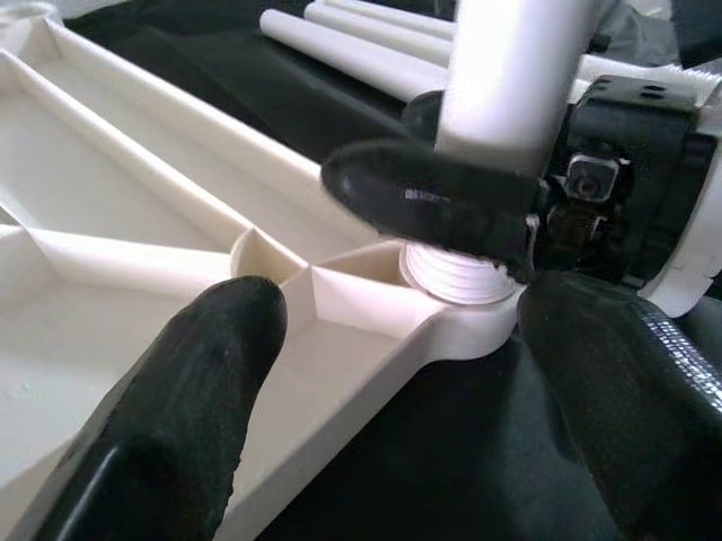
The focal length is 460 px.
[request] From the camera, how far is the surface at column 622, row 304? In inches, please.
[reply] It's 2.9in away.
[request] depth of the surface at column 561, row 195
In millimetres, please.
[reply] Approximately 125mm.
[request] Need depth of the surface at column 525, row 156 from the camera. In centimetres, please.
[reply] 12.4cm, roughly.
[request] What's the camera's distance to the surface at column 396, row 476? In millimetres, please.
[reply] Estimated at 179mm.
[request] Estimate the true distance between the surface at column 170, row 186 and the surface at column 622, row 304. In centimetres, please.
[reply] They're about 22.9cm apart.
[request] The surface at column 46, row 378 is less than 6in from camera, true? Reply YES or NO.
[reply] NO
